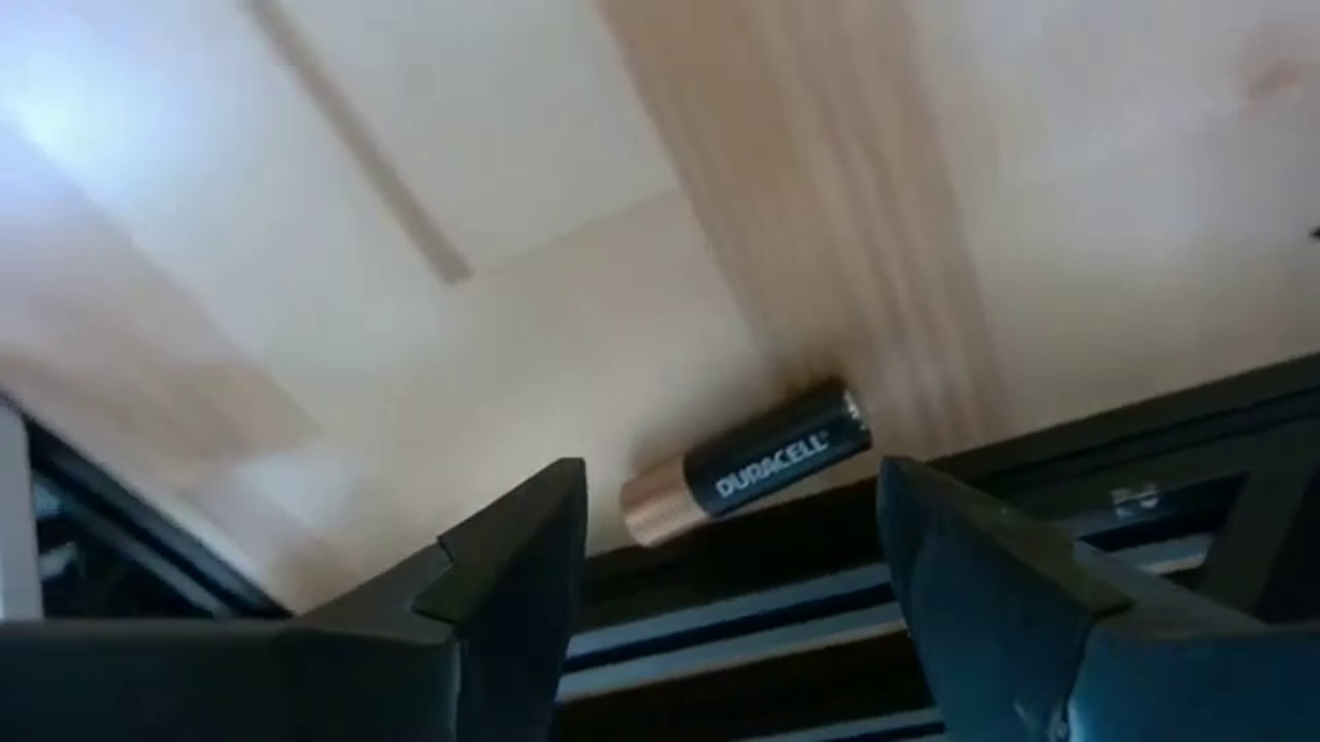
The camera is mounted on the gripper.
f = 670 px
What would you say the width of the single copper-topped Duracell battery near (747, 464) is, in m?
0.014 m.
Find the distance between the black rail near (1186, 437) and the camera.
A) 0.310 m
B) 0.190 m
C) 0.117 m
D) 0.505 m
C)
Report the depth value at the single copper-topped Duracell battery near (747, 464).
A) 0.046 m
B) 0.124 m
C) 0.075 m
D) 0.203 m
B)
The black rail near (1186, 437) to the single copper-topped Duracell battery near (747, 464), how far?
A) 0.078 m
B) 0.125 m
A)
